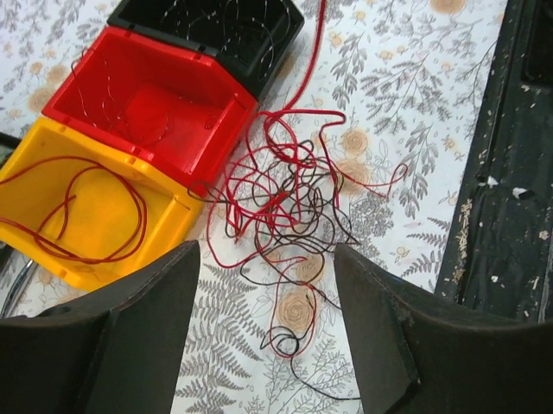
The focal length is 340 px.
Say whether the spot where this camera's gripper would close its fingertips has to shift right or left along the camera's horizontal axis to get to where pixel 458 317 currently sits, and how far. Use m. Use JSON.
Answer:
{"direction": "right", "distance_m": 0.041}

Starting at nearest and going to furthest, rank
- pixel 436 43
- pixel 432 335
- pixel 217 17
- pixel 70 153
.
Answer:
pixel 432 335, pixel 70 153, pixel 436 43, pixel 217 17

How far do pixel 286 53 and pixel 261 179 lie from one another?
0.168 meters

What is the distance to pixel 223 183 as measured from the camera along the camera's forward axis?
0.374m

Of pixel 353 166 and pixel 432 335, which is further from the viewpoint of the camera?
pixel 353 166

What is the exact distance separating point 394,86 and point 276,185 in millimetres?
176

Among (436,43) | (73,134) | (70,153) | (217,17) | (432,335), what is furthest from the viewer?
(217,17)

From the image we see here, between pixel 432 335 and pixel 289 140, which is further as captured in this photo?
pixel 289 140

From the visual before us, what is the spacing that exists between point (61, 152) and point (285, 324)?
29.2 centimetres

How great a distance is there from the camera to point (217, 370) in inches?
12.52

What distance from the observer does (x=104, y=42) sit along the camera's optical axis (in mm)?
360

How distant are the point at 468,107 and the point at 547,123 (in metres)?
0.077

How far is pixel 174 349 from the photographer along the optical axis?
114 millimetres

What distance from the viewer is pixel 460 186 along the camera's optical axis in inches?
13.36

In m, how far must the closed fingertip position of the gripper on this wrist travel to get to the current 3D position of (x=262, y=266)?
0.196

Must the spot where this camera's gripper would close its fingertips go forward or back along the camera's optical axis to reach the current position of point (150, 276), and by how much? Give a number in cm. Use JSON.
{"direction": "back", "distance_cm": 5.0}

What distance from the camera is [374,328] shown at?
9.5cm

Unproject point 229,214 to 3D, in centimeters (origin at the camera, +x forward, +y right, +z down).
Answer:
(36.2, -4.3, 0.4)

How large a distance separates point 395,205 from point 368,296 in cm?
26.2

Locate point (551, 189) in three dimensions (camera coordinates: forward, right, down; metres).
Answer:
(0.326, 0.275, -0.020)

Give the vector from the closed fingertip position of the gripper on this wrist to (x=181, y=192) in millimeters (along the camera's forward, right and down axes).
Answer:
(177, -83, -35)

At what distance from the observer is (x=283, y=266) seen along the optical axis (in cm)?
33.8

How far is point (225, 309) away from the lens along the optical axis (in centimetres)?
33.4

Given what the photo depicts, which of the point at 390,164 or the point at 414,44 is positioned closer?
the point at 390,164

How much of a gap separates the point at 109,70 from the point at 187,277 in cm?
34.2

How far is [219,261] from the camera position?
1.144 feet

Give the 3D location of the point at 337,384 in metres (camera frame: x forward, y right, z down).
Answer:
(0.301, 0.061, 0.156)
